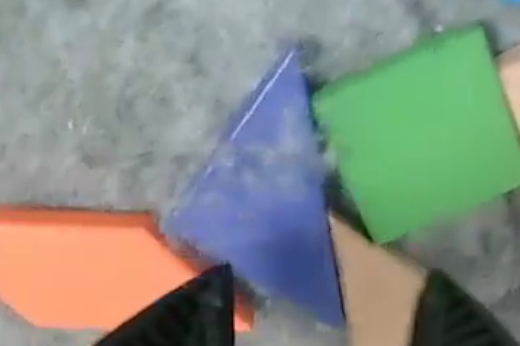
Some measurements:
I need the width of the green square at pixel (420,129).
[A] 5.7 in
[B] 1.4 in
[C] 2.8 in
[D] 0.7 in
B
